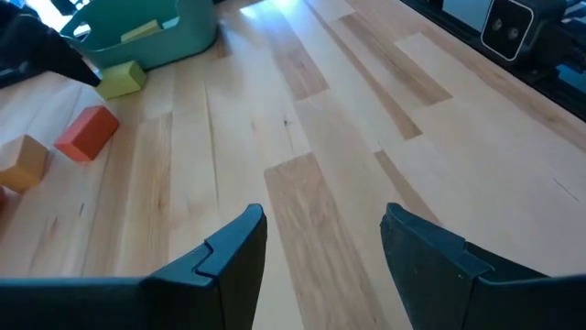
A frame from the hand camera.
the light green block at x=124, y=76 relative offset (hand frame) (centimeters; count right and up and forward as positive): (-24, +4, +32)
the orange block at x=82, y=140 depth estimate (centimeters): 33
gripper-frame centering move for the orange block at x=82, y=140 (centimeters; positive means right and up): (-25, -3)
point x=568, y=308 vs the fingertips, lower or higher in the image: lower
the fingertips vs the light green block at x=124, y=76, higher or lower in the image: lower
